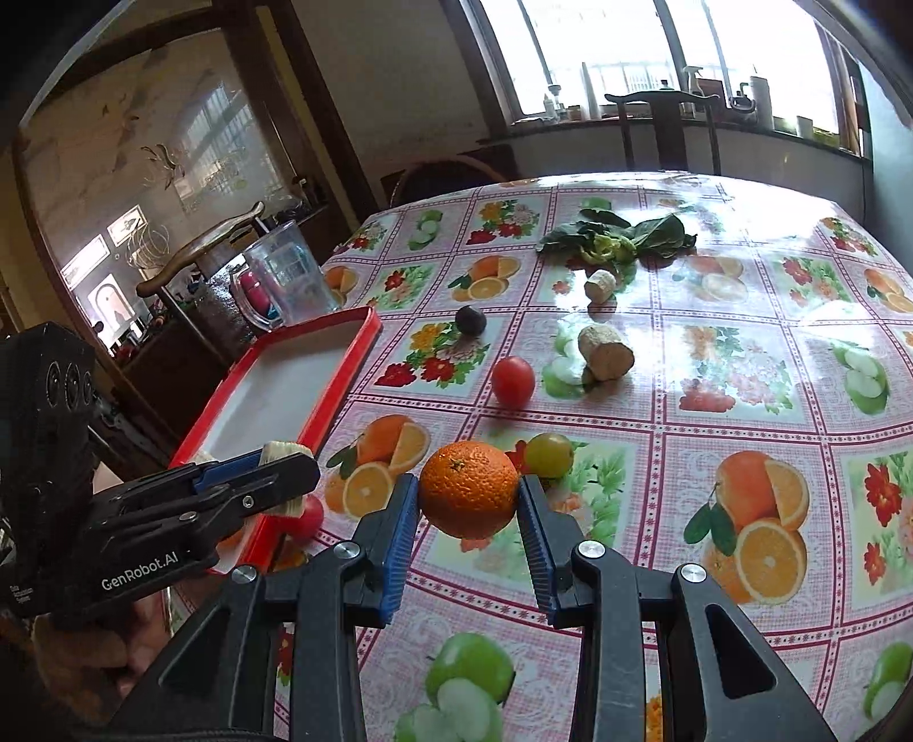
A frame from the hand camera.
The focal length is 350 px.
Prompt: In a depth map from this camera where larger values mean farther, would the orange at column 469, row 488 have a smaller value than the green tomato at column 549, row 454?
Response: yes

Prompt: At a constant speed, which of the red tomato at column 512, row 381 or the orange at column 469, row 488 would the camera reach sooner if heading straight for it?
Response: the orange

